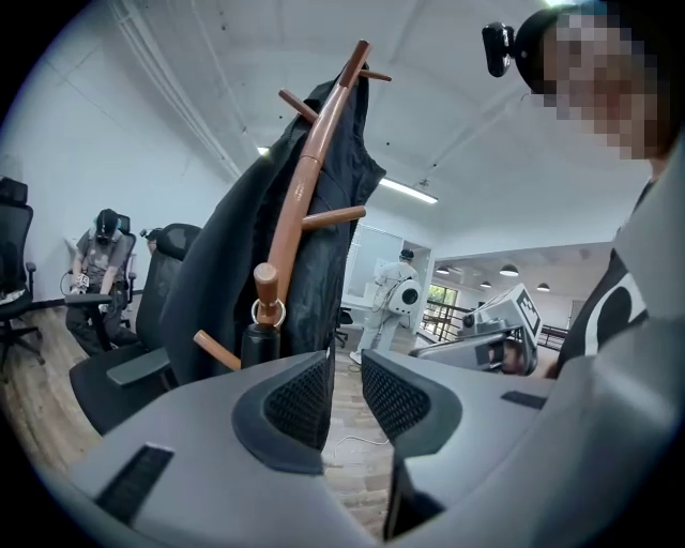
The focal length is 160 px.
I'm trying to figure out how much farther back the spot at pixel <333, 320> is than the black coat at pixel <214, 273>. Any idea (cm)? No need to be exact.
7 cm
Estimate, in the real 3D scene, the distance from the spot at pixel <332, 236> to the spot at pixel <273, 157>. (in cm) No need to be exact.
16 cm
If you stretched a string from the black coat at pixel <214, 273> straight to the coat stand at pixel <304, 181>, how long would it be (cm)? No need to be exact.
18 cm
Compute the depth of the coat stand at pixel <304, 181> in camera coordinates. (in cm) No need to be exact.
19 cm
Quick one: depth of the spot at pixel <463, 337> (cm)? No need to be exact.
18 cm
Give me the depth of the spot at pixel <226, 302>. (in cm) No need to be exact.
20 cm
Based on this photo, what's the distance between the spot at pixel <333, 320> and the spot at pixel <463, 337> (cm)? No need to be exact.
20 cm
